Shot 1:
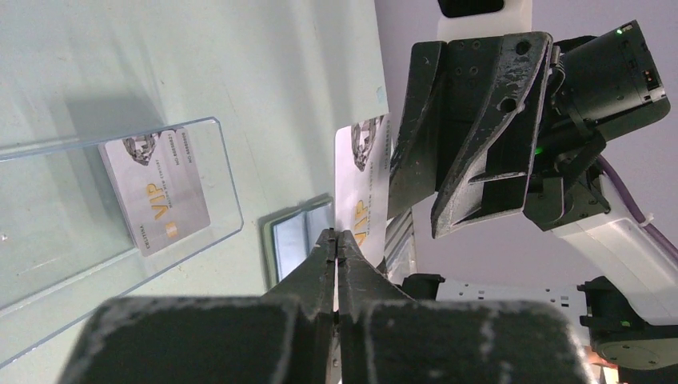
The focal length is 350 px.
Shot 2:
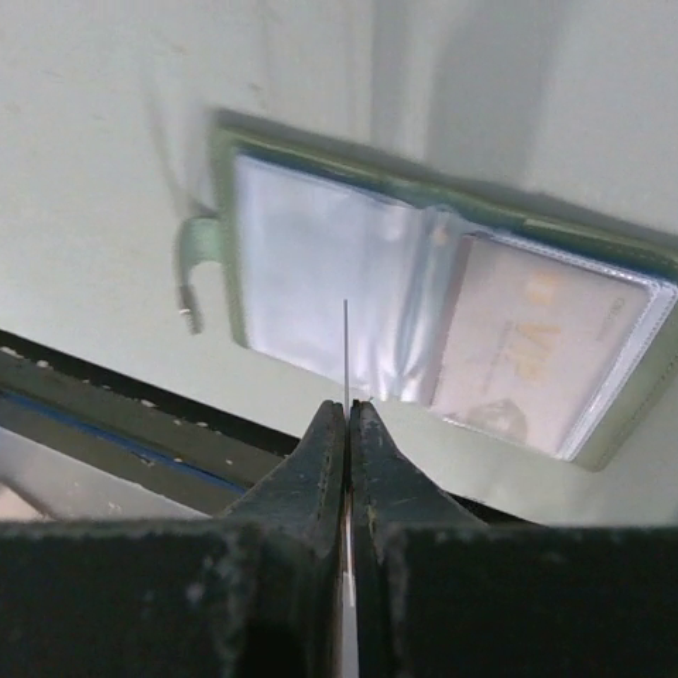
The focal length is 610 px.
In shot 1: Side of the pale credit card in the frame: left.
